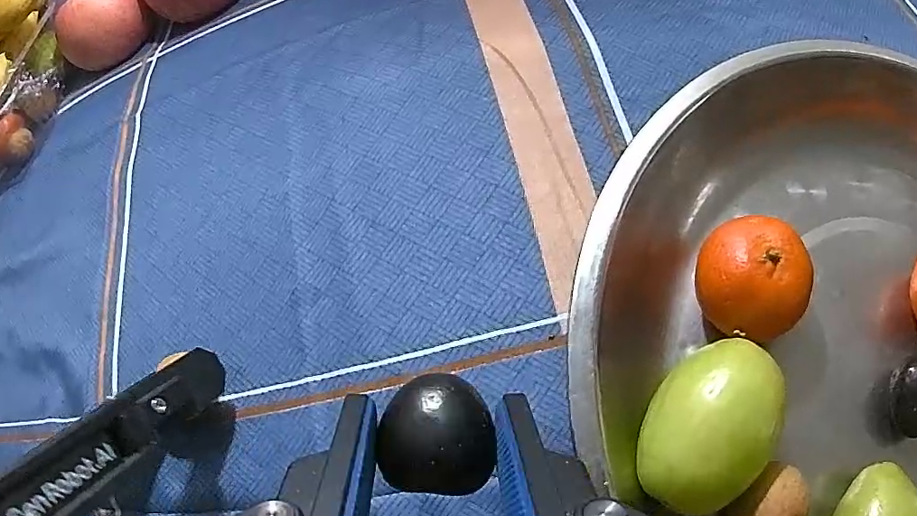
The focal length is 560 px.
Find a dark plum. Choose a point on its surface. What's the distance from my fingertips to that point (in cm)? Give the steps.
Where the fingertips would meet: at (433, 421), depth: about 12.9 cm
Dark plum: at (435, 445), depth: about 10.9 cm
Ahead = object depth - fingertip depth = 10.9 - 12.9 = -2.0 cm
Right of the fingertips: about 0.0 cm
Down from the fingertips: about 0.0 cm
Distance = sqrt(ahead^2 + right^2 + down^2) = sqrt((-2.0)^2 + 0.0^2 + 0.0^2) = 2.0 cm
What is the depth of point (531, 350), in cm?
17.6
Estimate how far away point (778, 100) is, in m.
0.165
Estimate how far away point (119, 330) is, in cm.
22.5
